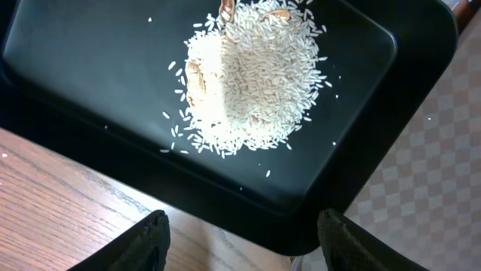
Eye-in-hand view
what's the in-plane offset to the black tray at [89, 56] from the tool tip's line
Left by 108 mm, up by 48 mm
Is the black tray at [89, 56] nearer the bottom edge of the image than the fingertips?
No
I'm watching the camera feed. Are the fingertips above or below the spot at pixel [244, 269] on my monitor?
Above
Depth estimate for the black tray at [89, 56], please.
Approx. 172 mm
